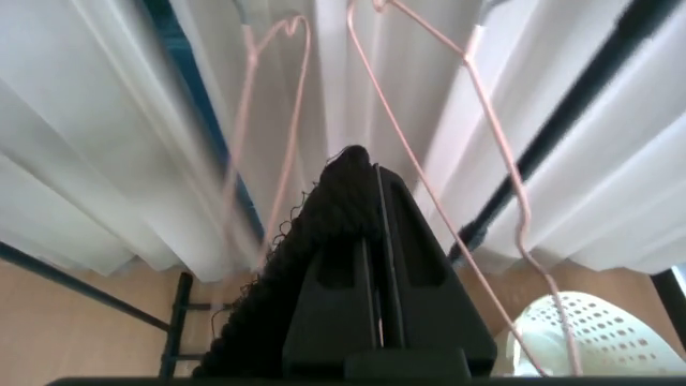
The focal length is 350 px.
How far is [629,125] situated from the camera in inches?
23.51

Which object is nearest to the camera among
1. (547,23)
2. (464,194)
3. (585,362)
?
(547,23)

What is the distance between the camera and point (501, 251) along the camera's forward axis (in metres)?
1.131

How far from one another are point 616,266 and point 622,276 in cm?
6.2

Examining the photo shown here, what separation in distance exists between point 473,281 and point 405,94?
0.970 metres

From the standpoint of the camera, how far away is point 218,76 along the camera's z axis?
485mm

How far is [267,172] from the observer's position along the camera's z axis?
710 millimetres

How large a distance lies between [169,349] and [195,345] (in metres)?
0.080

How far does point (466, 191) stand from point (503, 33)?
0.443m

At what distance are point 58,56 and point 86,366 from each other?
1.123m

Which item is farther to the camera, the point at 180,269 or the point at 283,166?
the point at 180,269

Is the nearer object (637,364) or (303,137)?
(303,137)

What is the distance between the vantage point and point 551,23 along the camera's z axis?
18.16 inches

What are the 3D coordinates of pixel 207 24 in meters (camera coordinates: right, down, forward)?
(-0.167, -0.210, 0.425)

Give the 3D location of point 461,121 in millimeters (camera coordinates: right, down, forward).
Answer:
(207, -127, 610)

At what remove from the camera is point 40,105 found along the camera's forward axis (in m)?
0.524

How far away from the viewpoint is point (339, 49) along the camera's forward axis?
46.5 cm

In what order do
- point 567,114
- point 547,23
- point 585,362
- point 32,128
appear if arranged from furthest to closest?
1. point 585,362
2. point 32,128
3. point 547,23
4. point 567,114

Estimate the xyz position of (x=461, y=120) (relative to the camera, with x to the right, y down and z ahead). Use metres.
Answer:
(0.207, -0.129, 0.610)

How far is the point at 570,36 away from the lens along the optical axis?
1.503ft

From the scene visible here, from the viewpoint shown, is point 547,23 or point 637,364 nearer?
point 547,23

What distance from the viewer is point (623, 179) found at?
2.469ft

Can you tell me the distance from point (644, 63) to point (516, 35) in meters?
0.200
